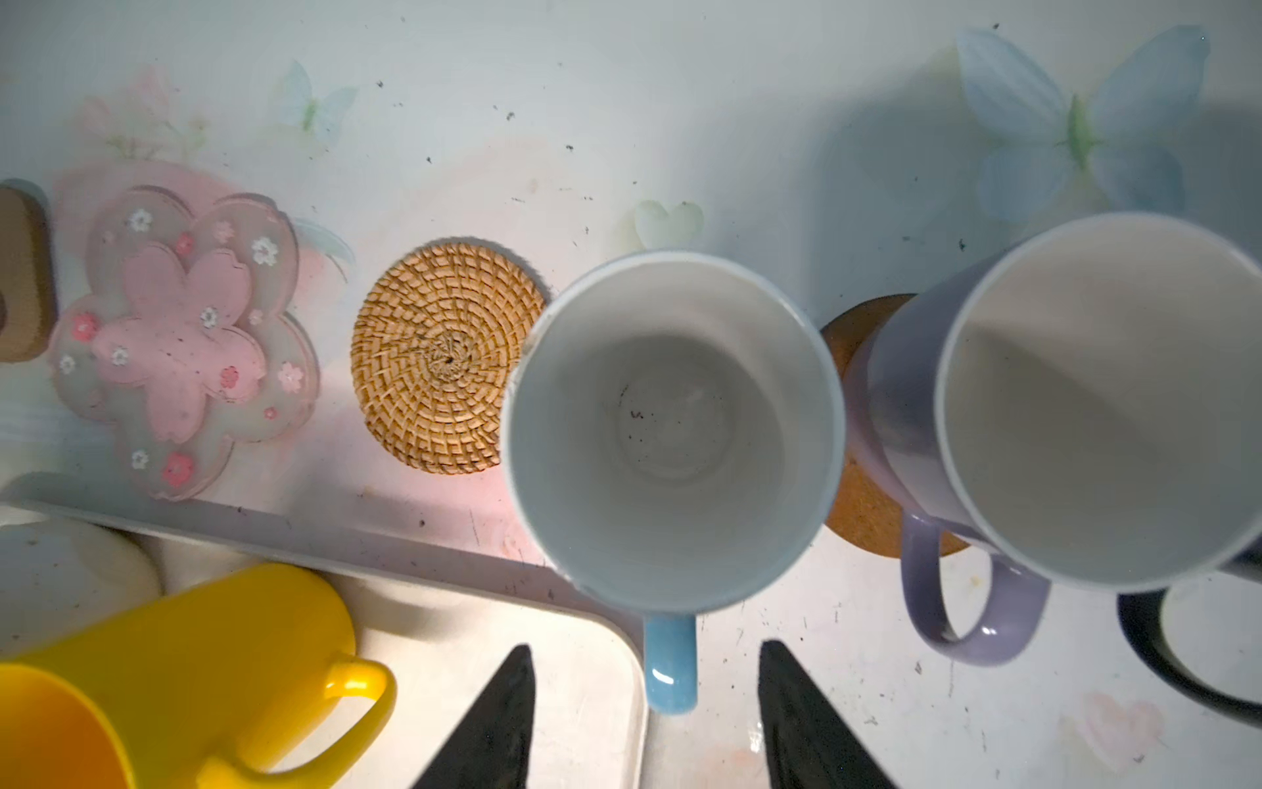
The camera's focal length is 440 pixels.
> Suppose the pale woven round is centered in the frame; which way should the camera turn to center the brown disc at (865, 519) instead, right or left?
right
> If someone at the camera is told to take the leftmost of the two, which do they pick, the light blue cup or the brown disc?
the light blue cup
> If the photo is trimmed a little at a time from the bottom, which of the pale woven round or the brown disc gets cut off first?
the brown disc
> Pushing the light blue cup in a straight line until it touches the pale woven round: which way does the light blue cup travel in the camera's view, left or right?
left
